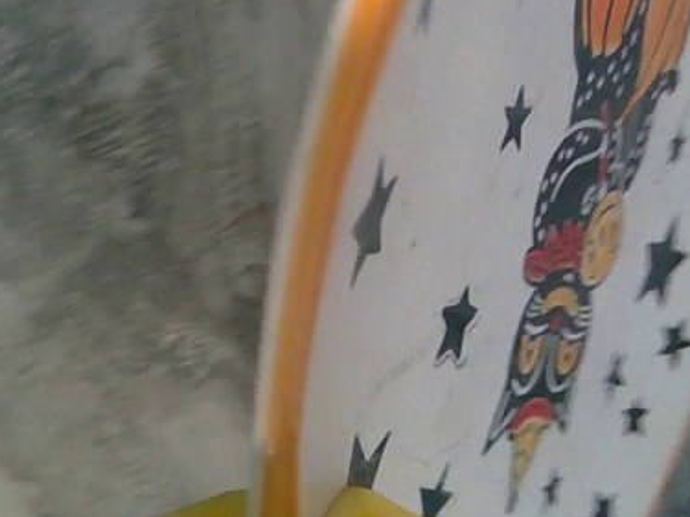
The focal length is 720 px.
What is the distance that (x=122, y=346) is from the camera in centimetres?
9.7

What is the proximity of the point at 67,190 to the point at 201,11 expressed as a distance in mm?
31

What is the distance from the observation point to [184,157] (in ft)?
0.326

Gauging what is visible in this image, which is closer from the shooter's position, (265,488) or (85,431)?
(265,488)

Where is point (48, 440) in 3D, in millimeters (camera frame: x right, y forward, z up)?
(-39, 91, -24)

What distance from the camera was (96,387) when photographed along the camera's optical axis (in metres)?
0.095

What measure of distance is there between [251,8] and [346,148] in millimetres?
48

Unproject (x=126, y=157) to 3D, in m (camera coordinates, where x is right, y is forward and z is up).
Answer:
(-0.029, 0.092, 0.013)

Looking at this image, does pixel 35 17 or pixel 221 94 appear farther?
pixel 221 94

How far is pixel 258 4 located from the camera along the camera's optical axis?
0.104 metres

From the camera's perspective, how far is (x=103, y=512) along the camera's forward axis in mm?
100

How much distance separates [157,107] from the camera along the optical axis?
9.5 centimetres

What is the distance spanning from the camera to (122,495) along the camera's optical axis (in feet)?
0.333

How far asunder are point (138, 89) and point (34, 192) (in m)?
0.019

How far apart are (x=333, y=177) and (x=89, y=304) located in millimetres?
44

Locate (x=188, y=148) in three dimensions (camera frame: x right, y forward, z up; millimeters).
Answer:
(-22, 99, 15)

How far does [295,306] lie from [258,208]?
0.048 m

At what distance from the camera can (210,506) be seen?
8.3 centimetres

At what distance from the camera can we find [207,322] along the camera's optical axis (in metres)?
0.108

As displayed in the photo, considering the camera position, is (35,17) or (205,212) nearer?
(35,17)
